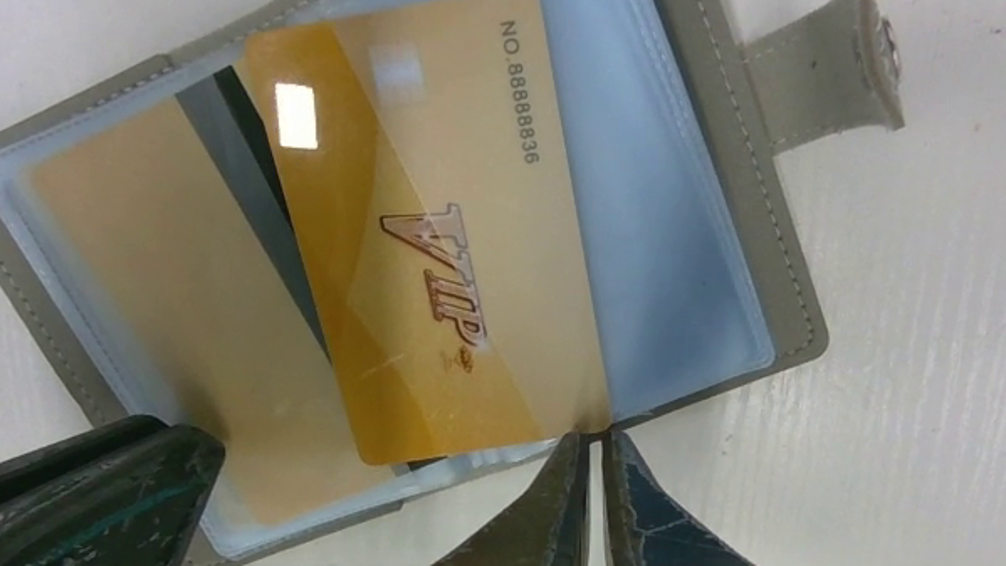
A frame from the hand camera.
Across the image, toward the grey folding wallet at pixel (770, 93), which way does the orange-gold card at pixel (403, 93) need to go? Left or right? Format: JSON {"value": "right"}
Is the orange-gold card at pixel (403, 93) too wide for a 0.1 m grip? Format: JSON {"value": false}
